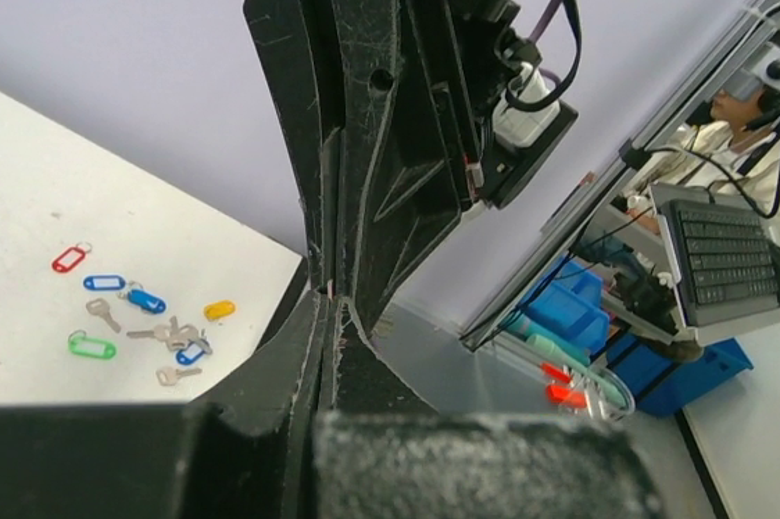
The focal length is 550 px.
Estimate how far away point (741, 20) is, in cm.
62.4
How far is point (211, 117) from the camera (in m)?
0.86
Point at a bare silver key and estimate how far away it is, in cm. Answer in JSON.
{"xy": [96, 305], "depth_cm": 64.2}
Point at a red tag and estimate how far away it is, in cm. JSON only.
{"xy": [65, 262], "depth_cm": 66.7}
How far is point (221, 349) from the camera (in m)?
0.68
